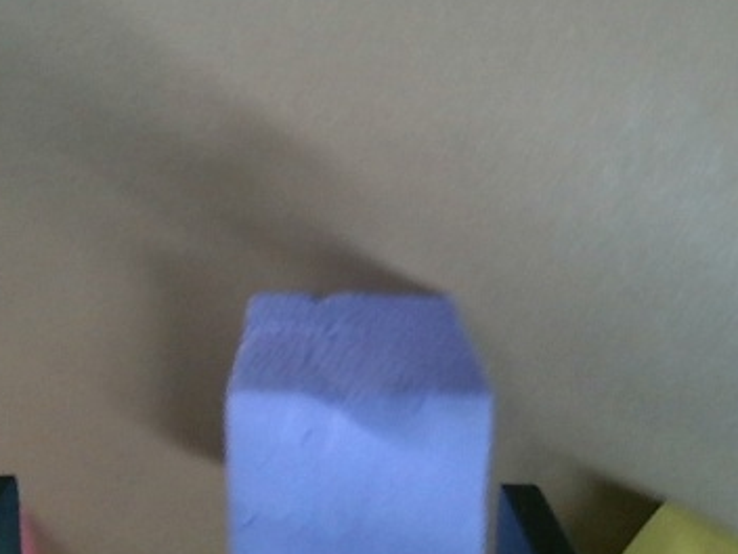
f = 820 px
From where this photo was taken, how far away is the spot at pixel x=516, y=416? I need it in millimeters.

approximately 251mm

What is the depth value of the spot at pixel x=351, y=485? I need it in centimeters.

approximately 18.0cm

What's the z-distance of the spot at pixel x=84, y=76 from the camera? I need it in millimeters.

approximately 212mm

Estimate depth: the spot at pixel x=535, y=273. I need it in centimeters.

approximately 23.6cm

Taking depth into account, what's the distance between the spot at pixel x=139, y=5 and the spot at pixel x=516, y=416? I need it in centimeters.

approximately 16.0cm

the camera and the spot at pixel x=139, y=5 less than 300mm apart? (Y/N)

Y

